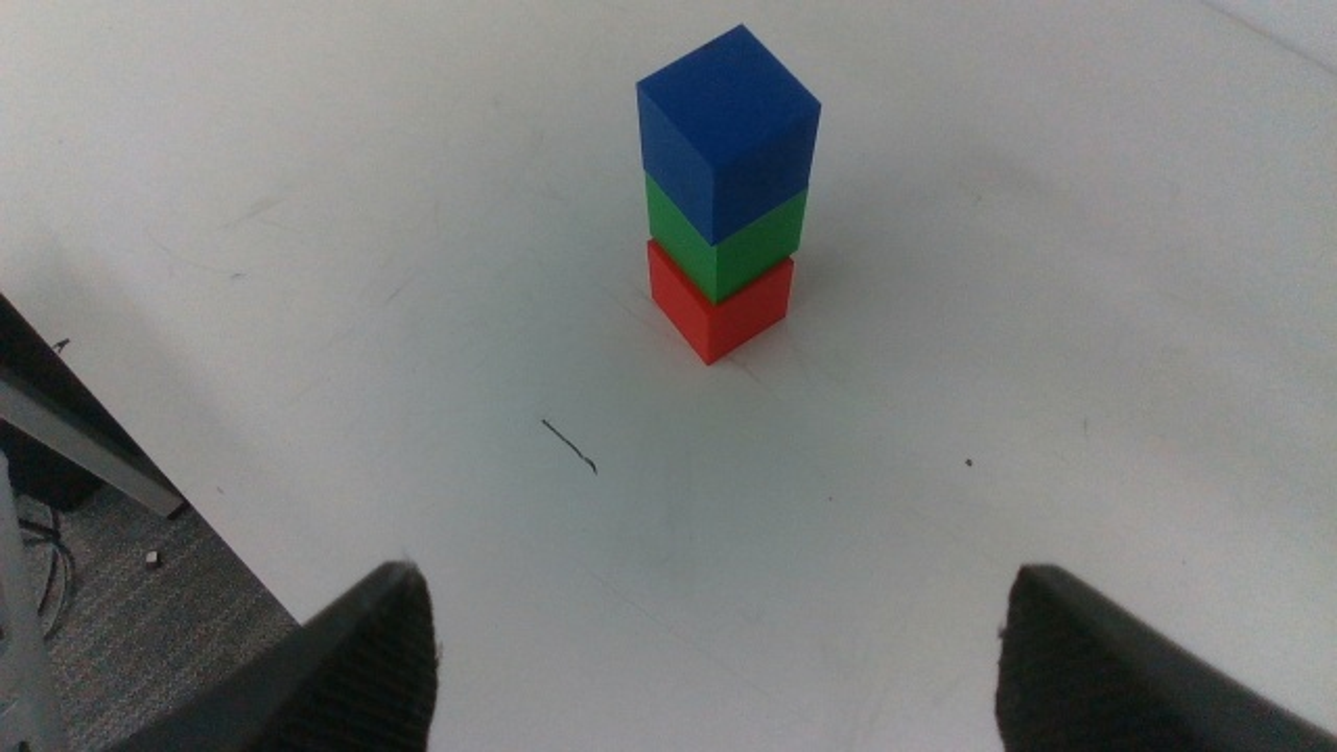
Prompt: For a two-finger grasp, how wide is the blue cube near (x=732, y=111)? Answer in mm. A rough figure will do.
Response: Close to 68 mm.

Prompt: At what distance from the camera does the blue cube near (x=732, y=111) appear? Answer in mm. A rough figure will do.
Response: That's 346 mm.

